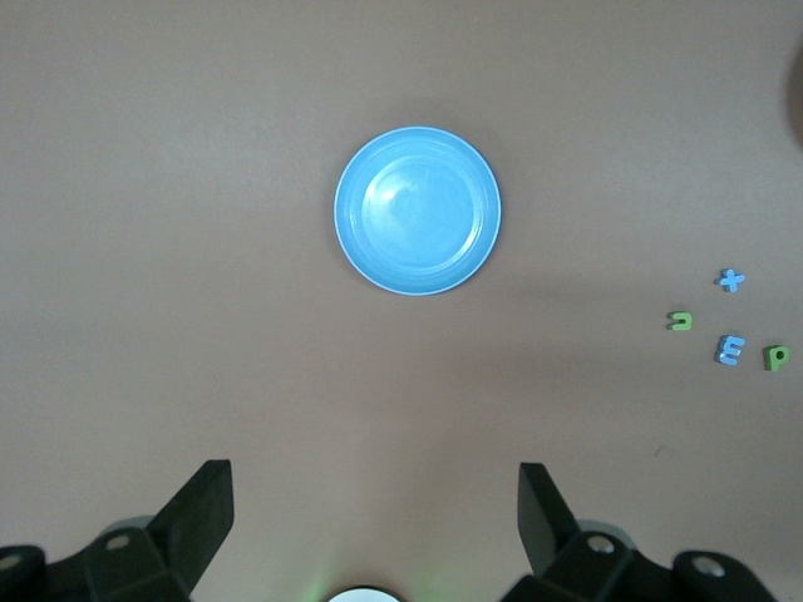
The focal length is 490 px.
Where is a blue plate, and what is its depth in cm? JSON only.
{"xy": [417, 200], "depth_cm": 59.8}
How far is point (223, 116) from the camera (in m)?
0.589
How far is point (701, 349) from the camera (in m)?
0.632
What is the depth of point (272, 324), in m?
0.635
